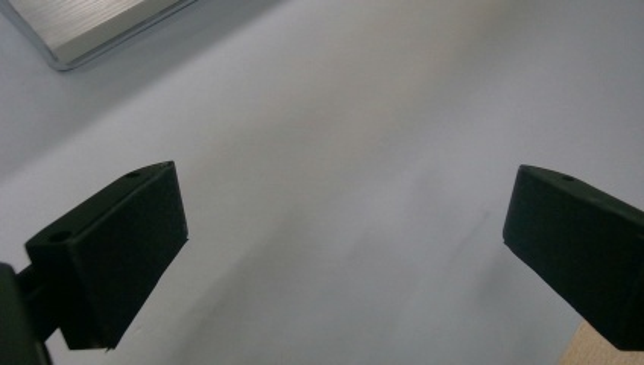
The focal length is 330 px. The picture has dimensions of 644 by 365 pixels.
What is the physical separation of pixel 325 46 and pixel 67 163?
0.141 m

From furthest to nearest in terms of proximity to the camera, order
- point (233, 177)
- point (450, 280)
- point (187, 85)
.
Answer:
1. point (187, 85)
2. point (233, 177)
3. point (450, 280)

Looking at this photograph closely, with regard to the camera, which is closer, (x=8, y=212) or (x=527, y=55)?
(x=8, y=212)

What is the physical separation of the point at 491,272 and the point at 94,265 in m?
0.125

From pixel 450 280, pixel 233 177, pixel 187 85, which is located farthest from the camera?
pixel 187 85

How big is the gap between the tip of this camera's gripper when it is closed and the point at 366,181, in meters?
0.033

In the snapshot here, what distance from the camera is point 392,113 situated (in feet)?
0.529

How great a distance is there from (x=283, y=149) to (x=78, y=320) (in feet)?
0.337

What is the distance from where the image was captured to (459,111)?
0.528ft

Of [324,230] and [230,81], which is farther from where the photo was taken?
[230,81]

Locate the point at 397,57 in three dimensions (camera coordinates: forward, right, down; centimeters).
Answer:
(18.0, 4.1, -6.9)

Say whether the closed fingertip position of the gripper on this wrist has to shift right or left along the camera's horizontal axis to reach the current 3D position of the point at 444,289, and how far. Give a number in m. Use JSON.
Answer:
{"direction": "right", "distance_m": 0.035}

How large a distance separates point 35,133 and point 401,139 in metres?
0.177

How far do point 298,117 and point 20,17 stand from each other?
165 millimetres

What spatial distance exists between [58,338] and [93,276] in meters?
0.053

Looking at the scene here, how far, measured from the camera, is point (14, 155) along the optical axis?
0.153 metres

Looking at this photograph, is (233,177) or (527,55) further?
(527,55)

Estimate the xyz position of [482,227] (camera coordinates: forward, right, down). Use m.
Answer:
(0.133, 0.065, 0.018)

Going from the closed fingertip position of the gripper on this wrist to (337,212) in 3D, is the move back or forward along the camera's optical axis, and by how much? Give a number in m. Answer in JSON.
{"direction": "forward", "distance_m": 0.025}

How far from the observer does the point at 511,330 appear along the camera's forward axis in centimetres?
11.4

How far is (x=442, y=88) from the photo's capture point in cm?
16.8

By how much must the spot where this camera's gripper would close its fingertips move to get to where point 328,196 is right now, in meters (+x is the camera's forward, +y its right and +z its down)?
(0.028, -0.007, 0.004)

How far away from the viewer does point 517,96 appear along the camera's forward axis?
165 millimetres

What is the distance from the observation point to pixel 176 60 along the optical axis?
0.181m

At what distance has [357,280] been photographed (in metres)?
0.123

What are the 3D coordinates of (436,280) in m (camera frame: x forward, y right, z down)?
(0.123, 0.043, 0.036)

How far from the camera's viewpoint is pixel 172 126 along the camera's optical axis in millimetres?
159
